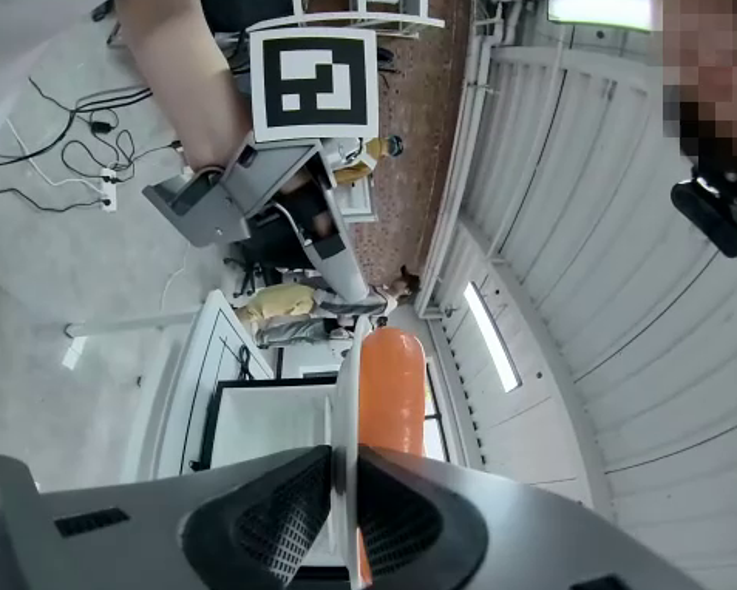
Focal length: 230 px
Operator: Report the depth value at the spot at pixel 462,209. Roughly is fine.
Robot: 318 centimeters
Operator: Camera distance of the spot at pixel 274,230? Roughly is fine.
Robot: 18 centimeters
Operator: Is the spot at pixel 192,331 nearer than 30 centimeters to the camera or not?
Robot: no
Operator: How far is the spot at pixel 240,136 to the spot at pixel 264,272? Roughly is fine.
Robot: 260 centimeters
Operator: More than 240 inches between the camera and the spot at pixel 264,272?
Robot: no
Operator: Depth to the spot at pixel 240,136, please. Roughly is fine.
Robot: 13 centimeters
